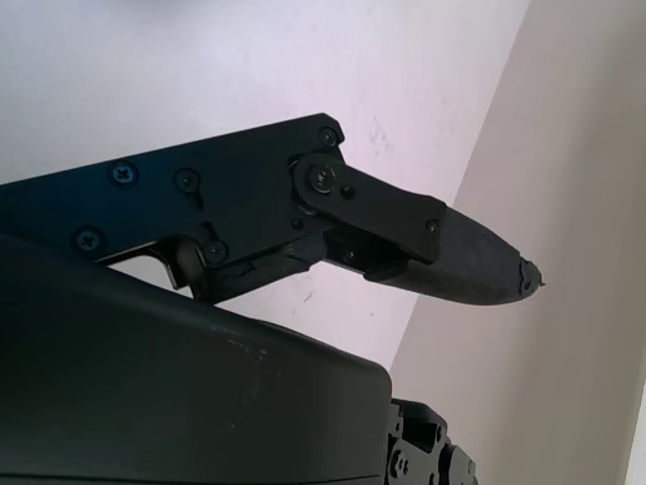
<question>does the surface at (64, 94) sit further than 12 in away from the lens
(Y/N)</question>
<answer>N</answer>
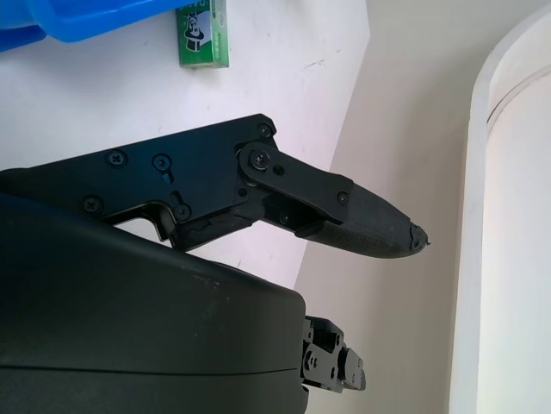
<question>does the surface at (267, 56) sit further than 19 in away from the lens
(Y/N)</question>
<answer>N</answer>
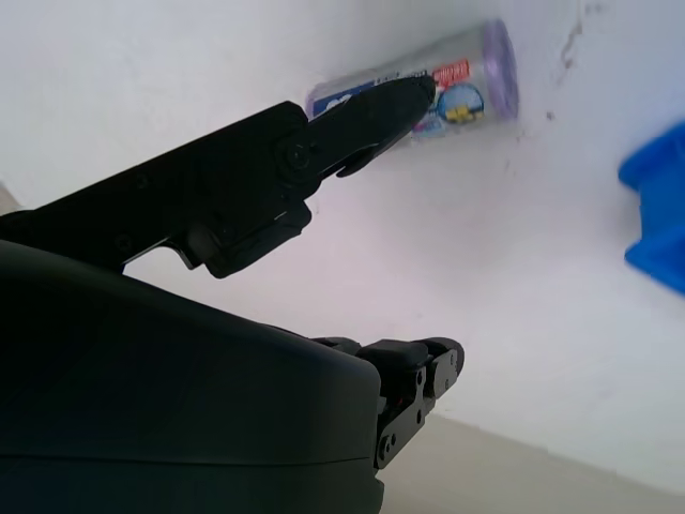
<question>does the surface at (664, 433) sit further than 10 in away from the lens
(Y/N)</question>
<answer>Y</answer>
